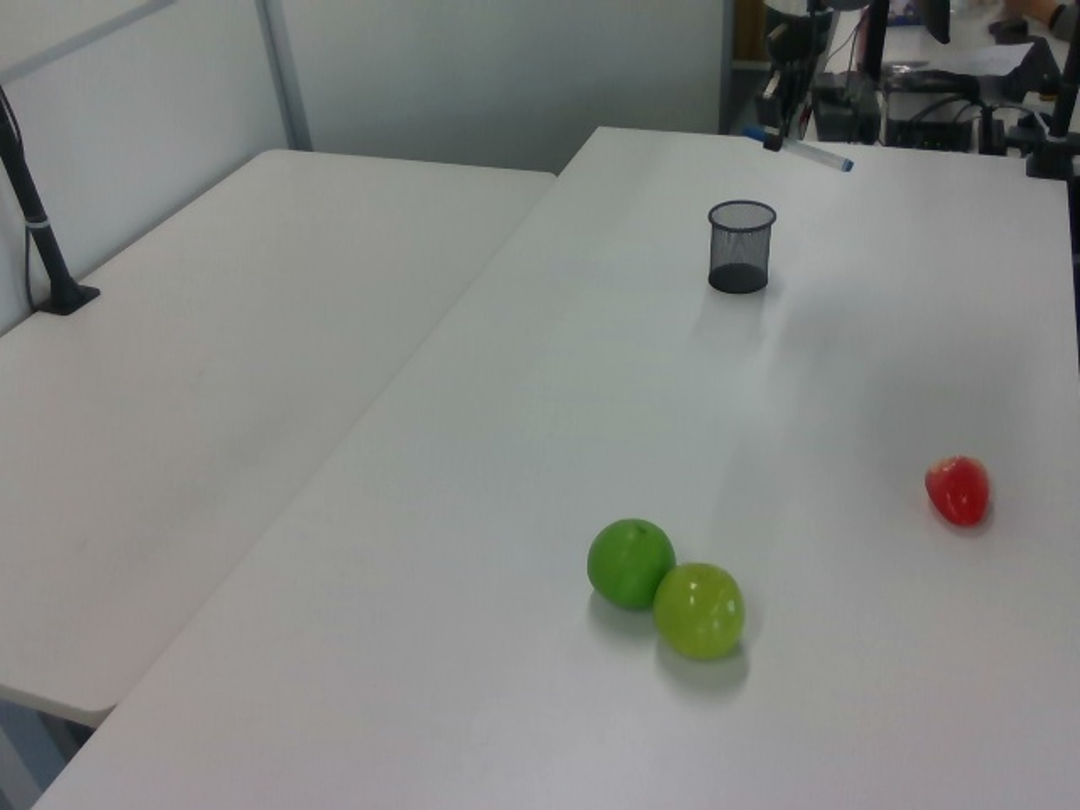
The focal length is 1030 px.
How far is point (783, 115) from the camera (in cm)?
122.8
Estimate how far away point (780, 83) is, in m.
1.183
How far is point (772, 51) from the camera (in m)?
1.171
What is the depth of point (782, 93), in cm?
120.4
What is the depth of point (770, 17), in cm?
115.4
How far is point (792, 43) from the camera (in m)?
1.151
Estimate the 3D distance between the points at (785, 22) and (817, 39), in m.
0.041
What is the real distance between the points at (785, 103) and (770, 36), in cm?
8.6
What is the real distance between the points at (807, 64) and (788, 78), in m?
0.041
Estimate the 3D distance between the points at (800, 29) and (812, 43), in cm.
2.3
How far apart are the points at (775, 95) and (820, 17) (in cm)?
9.4
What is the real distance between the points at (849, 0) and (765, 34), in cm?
19.1
